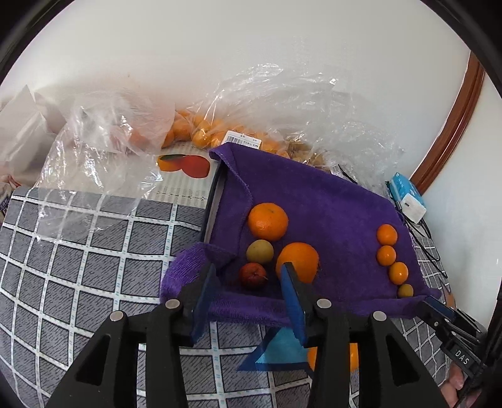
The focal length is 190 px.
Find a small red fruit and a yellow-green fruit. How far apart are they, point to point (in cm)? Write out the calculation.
Small red fruit: at (253, 275), depth ≈ 15.5 cm
Yellow-green fruit: at (259, 251), depth ≈ 17.2 cm
Offset in the image plane ≈ 1.9 cm
Depth offset = 17.2 - 15.5 = 1.7 cm
Total distance = √(offset in the image plane² + depth offset²) = √(1.9² + 1.7²) = 2.5 cm
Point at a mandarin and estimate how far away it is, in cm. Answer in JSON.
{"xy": [267, 220], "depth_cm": 18.6}
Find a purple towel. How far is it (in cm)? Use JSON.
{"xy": [320, 201], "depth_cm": 28.1}
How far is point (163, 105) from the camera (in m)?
0.244
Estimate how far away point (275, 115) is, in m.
0.304
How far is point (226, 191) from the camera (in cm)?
21.6
